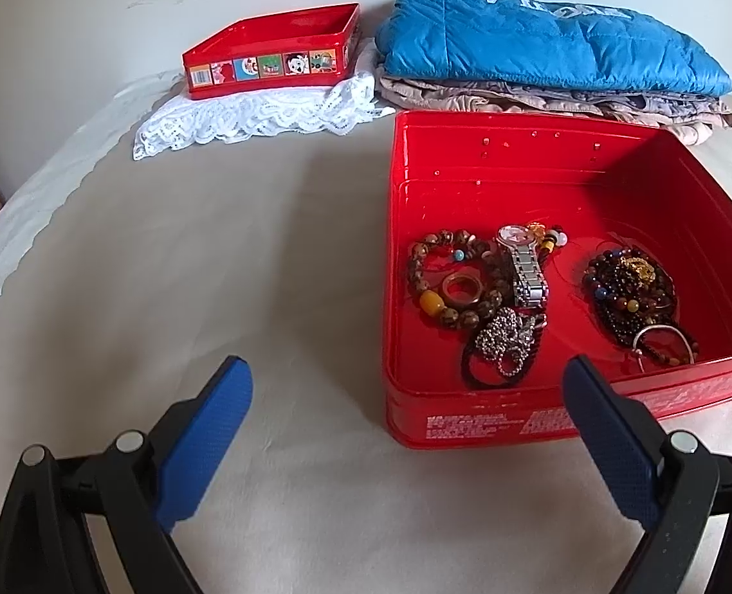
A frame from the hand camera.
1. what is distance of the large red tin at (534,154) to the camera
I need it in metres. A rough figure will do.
0.29
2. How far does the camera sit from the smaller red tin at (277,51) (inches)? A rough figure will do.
16
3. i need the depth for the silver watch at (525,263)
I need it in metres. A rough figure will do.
0.23
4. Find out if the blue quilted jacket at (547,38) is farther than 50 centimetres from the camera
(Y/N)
N
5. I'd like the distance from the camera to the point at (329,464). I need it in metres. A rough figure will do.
0.19
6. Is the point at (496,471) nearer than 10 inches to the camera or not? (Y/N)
Y
